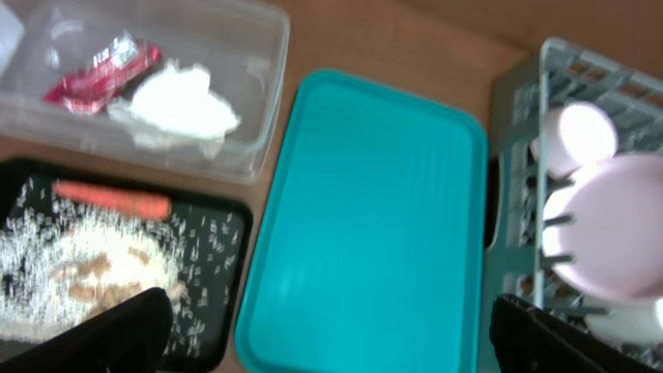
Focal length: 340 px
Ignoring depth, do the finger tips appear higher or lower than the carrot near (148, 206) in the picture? The finger tips are lower in the picture.
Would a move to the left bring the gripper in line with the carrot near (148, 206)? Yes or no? yes
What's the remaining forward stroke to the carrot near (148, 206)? The forward offset of the carrot near (148, 206) from the gripper's fingertips along the approach axis is 256 millimetres.
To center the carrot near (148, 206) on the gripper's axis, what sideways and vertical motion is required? The alignment correction needed for the carrot near (148, 206) in the gripper frame is 206 millimetres to the left and 112 millimetres down.
